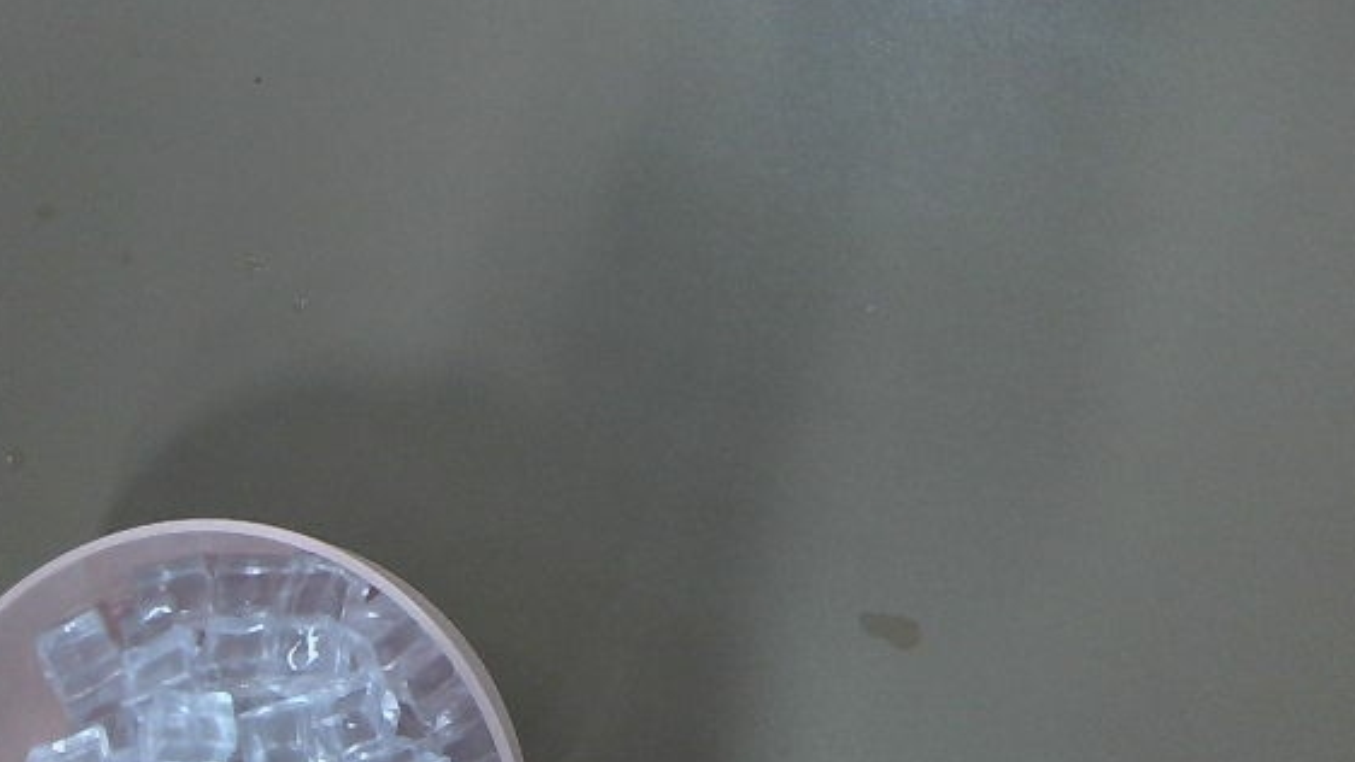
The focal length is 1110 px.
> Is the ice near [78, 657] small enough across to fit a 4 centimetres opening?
yes
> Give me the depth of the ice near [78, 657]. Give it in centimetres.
36.4
